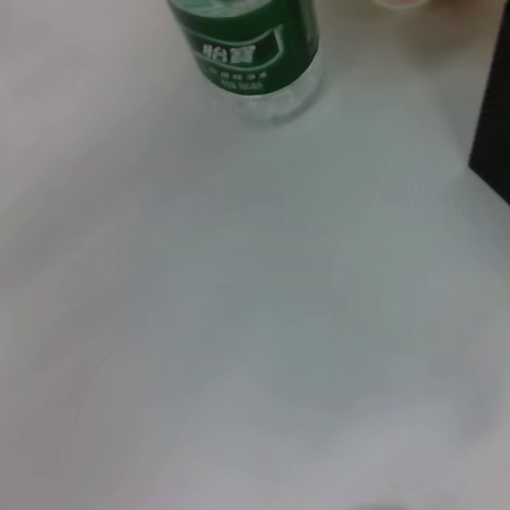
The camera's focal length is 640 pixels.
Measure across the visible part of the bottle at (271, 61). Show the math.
Actual span ≈ 5.8 cm
Opposite edges: (196, 61), (321, 61)
Apparent span = 321 - 196 = 125 px
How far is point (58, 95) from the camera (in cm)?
34.0
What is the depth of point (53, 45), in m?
0.350
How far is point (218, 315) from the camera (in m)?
0.294
